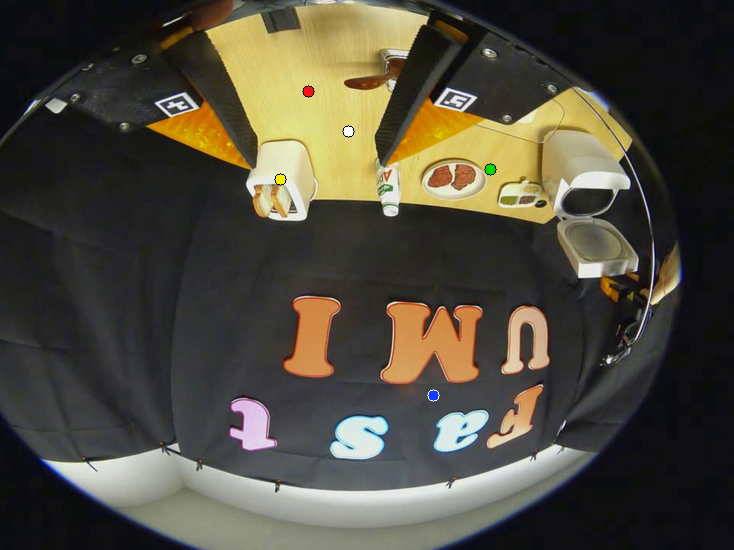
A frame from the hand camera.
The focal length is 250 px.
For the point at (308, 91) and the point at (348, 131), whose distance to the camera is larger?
the point at (348, 131)
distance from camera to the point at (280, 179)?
44.3 cm
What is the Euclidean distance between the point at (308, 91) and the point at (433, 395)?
99.1 cm
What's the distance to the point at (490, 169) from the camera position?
59.6 cm
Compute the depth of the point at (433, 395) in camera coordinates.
70.5 cm
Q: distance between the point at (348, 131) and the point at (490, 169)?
42.9 cm
